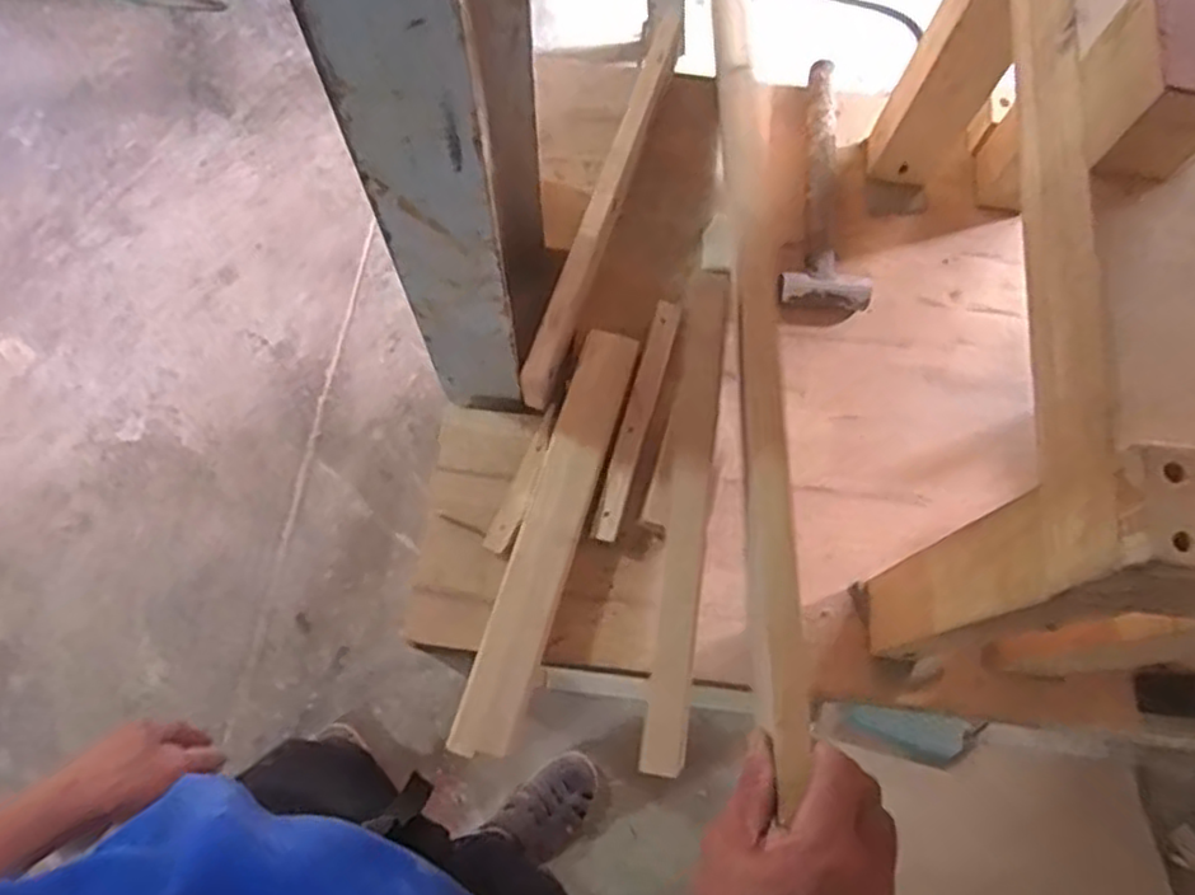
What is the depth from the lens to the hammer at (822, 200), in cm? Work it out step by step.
Opposite edges: (832, 62), (798, 307)
Physical span across the line of sight ~ 24.3 cm
Span in the image = sqrt((832 - 798)**2 + (307 - 62)**2) = 247 px
Focal length ~ 830 px
Depth = focal length * physical span / span in the image = 830 * 24.3 / 247 = 81.7 cm
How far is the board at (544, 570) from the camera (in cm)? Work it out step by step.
Opposite edges: (616, 333), (477, 755)
Physical span across the line of sight ~ 37.1 cm
Span in the image = sqrt((616 - 477)**2 + (755 - 333)**2) = 444 px
Depth = focal length * physical span / span in the image = 830 * 37.1 / 444 = 69.4 cm
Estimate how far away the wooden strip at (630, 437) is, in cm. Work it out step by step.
Opposite edges: (670, 302), (601, 542)
Physical span across the line of sight ~ 22.1 cm
Span in the image = sqrt((670 - 601)**2 + (542 - 302)**2) = 250 px
Depth = focal length * physical span / span in the image = 830 * 22.1 / 250 = 73.4 cm
